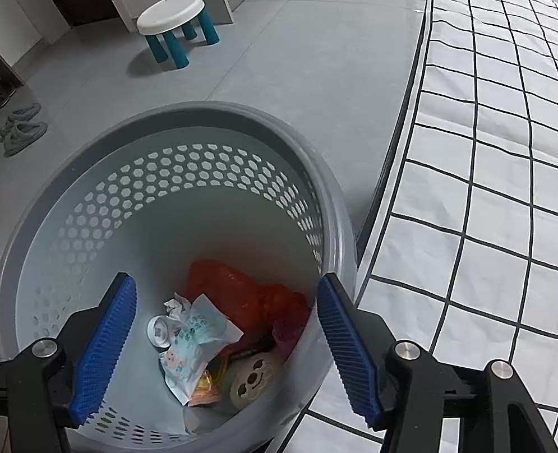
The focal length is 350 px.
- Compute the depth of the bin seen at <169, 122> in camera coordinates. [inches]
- 10.3 inches.
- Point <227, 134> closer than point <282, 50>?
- Yes.
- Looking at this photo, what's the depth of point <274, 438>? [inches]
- 5.8 inches.
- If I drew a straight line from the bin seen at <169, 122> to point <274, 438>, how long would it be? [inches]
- 9.4 inches.
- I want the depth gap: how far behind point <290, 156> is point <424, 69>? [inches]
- 1.5 inches.
